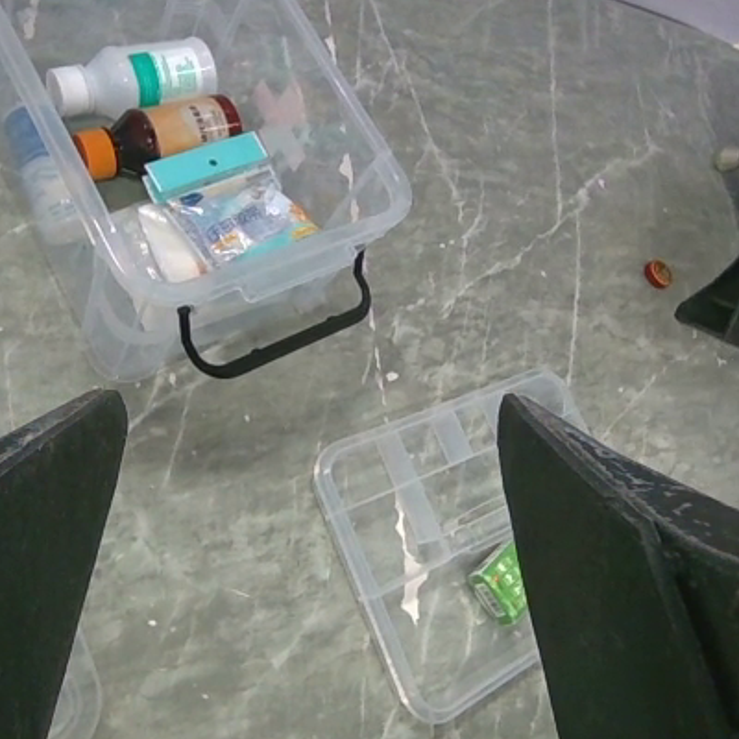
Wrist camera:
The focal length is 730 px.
axial distance tip to the brown bottle at (x=145, y=135): 0.274 metres.
measured fingertip distance to the white bottle at (x=128, y=76): 0.356 metres.
forward distance from the jaw tips along the gripper's pointing direction to the small green packet: 0.075 metres.
lateral correction for the brown bottle at (x=145, y=135): Left.
